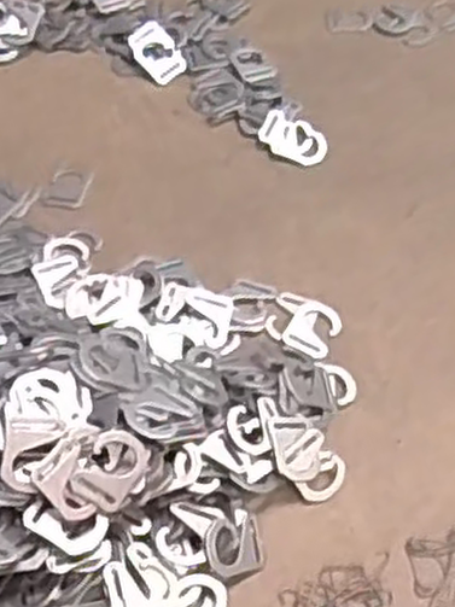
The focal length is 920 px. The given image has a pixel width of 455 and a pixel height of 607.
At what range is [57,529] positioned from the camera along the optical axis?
0.522 metres

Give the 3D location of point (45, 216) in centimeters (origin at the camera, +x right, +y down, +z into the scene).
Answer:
(-14.5, -6.9, 75.1)

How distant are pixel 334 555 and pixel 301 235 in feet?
0.883

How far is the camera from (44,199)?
76.3 centimetres

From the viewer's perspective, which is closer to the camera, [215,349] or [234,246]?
[215,349]

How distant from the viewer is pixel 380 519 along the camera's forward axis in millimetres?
578

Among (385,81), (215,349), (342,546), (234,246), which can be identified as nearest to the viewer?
(342,546)

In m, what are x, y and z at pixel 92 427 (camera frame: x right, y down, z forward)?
(-0.078, 0.073, 0.535)

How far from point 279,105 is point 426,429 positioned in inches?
13.13

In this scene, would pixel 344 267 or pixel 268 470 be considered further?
pixel 344 267

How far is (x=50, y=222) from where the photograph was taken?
746mm

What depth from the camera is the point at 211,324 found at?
0.665 meters

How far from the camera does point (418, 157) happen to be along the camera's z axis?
0.766 meters

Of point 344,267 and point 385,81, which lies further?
point 385,81

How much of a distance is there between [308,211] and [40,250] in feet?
0.699

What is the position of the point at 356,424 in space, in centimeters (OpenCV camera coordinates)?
(8.8, 8.3, 62.1)

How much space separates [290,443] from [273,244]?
0.198 meters

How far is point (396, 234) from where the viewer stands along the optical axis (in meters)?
0.717

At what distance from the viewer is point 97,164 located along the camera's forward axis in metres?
0.790

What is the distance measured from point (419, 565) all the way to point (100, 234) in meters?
0.356

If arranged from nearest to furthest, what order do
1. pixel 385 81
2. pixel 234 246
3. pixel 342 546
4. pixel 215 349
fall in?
pixel 342 546 < pixel 215 349 < pixel 234 246 < pixel 385 81

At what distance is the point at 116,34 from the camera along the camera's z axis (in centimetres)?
88.4

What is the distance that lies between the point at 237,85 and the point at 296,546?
438 millimetres
